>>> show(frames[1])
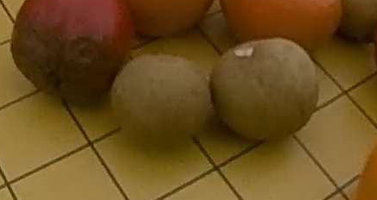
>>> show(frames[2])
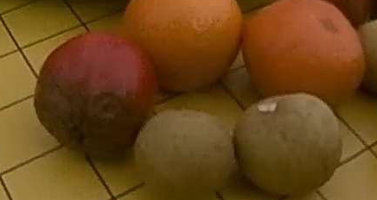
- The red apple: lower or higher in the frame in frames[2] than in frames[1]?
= lower
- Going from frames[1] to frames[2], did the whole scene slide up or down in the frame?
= down
